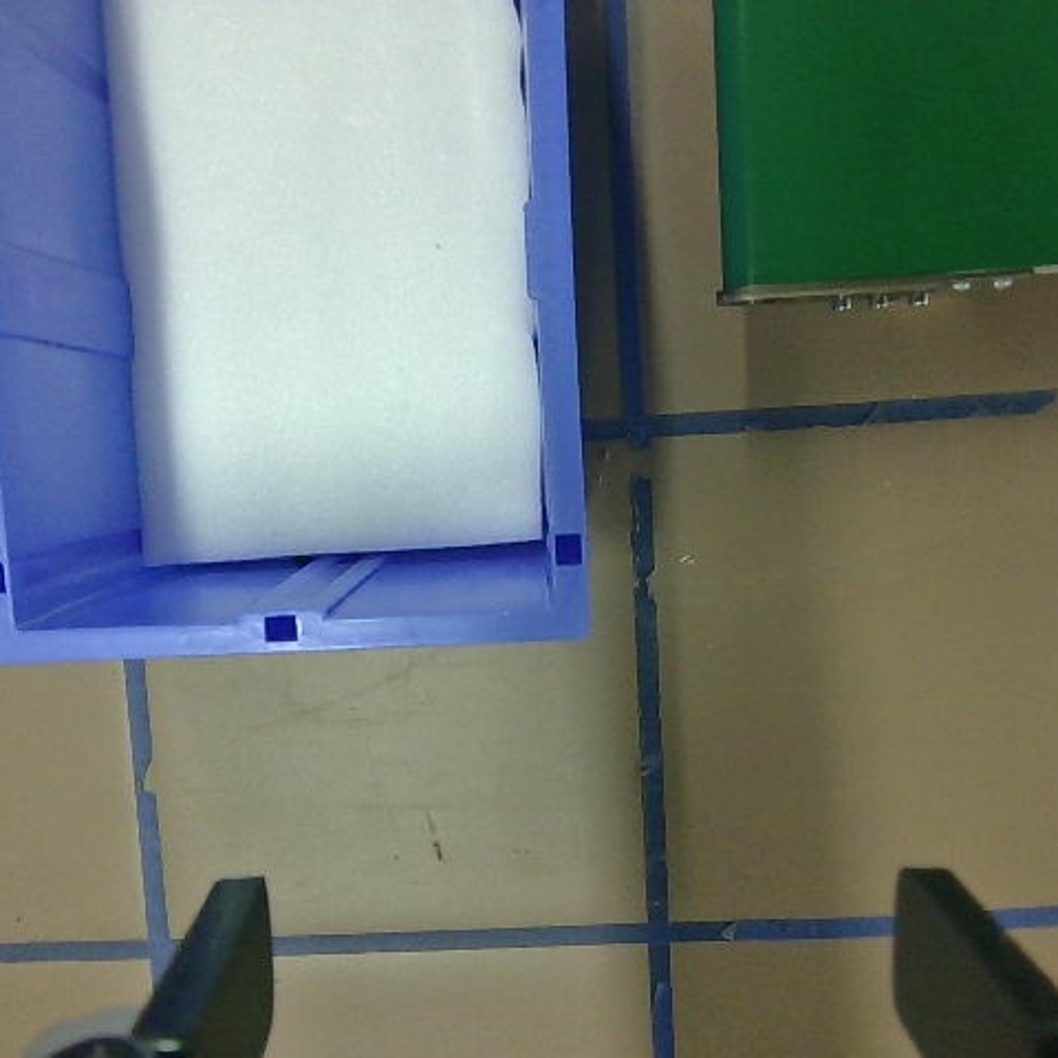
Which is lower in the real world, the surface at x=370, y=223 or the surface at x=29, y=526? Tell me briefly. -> It's the surface at x=370, y=223.
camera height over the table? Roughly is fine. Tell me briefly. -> The camera is at 46 centimeters.
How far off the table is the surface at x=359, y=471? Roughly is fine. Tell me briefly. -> It's 4 centimeters up.
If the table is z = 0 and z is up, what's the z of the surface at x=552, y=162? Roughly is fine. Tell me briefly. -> It's 13 centimeters up.
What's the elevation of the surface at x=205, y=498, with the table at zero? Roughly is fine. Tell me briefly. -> It's 4 centimeters up.
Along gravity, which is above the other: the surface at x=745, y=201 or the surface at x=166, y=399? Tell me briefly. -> It's the surface at x=745, y=201.
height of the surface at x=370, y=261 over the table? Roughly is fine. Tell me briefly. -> It's 3 centimeters up.
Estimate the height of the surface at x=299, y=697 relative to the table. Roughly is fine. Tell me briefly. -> Its height is 0 centimeters.
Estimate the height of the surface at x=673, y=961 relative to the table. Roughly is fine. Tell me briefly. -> It's 0 centimeters up.
